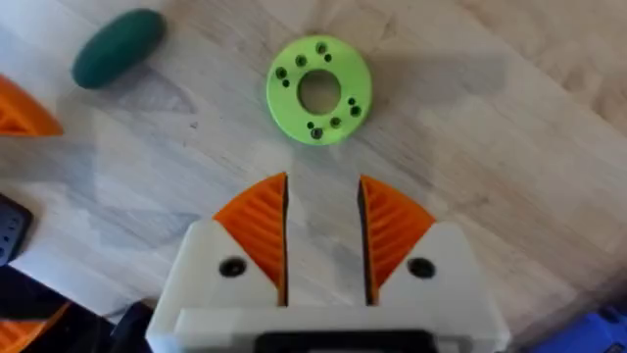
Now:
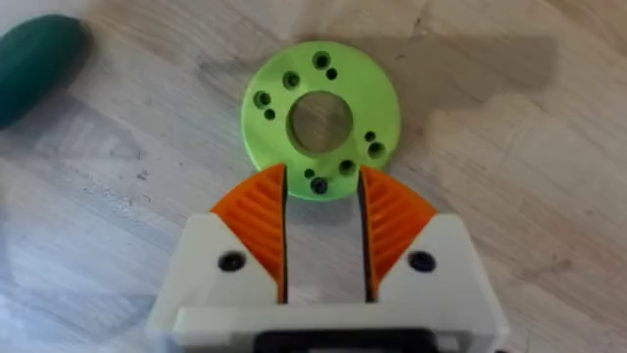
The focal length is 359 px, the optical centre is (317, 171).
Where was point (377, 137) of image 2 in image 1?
[356, 102]
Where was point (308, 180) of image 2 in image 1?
[309, 130]
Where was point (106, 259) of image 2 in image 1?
[163, 185]
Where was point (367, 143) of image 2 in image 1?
[350, 106]
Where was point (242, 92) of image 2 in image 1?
[267, 68]
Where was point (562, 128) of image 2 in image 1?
[483, 103]
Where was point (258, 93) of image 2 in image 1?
[278, 68]
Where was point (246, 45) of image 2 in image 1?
[271, 37]
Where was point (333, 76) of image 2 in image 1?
[329, 60]
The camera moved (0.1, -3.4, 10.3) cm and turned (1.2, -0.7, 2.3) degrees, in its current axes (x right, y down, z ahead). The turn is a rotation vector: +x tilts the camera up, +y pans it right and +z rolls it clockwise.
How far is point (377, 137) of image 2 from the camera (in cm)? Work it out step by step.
In image 1: (356, 102)
Lens distortion: small
Without the rotation = (356, 102) rotated by (-1.2, 0.7, -2.3) degrees = (358, 108)
Parallax in y = 108 - 137 = -29 px
Pixels from centre = 108 - 171 = -63 px
Depth = (focal length · move down - pixels from centre · move ahead) / parallax = (359 · (-3.4) - (-63) · 10.3) / (-29) = (-1220.6 - (-648.9)) / (-29) = -571.7 / (-29) = 19.7 cm
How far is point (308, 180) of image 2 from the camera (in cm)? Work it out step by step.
In image 1: (309, 130)
Lens distortion: small
Without the rotation = (309, 130) rotated by (-1.2, 0.7, -2.3) degrees = (312, 138)
Parallax in y = 138 - 180 = -42 px
Pixels from centre = 138 - 171 = -33 px
Depth = (focal length · move down - pixels from centre · move ahead) / parallax = (359 · (-3.4) - (-33) · 10.3) / (-42) = (-1220.6 - (-339.9)) / (-42) = -880.7 / (-42) = 21.0 cm
